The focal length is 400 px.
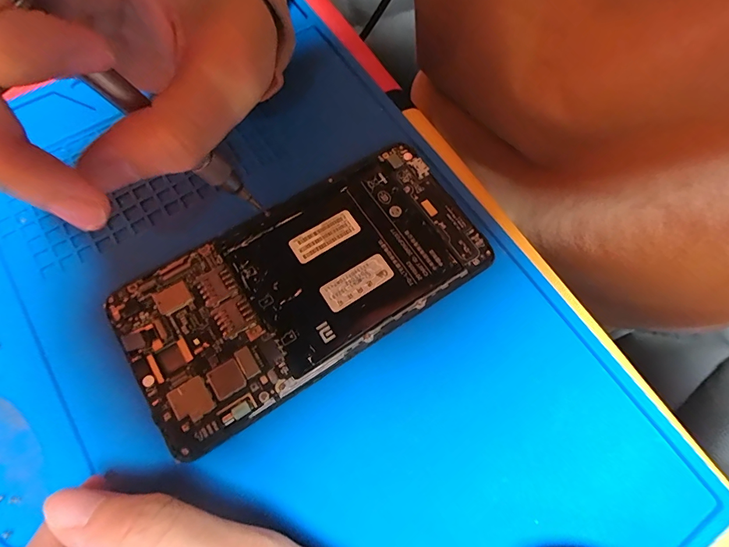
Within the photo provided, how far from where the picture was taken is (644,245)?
0.193 metres

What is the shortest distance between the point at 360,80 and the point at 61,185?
0.160 m

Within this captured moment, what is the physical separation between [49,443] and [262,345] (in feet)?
0.273

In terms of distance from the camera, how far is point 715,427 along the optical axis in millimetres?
347

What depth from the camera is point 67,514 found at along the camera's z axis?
0.105 m

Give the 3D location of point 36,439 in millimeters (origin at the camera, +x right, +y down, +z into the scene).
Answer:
(-120, 60, 147)

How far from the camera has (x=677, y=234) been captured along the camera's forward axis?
179 millimetres

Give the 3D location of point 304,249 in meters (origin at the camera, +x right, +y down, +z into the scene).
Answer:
(-0.026, -0.010, 0.172)

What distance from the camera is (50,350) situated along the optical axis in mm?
157

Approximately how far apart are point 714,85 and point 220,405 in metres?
0.238

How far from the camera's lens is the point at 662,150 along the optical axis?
20.0cm

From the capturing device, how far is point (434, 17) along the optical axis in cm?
31.4

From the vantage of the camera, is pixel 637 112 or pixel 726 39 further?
pixel 637 112

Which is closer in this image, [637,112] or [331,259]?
[331,259]

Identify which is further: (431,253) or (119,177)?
(431,253)

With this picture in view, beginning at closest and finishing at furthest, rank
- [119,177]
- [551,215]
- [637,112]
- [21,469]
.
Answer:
[119,177]
[21,469]
[637,112]
[551,215]

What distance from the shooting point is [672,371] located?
38.9cm

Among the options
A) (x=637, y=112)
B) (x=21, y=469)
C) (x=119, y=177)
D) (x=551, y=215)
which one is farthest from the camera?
(x=551, y=215)

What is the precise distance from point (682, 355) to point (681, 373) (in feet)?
0.058

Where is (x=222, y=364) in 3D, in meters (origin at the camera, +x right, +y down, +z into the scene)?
(-0.053, 0.034, 0.150)

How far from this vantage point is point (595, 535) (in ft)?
0.469

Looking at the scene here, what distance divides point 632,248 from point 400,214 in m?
0.119

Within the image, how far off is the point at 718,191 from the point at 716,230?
0.062ft
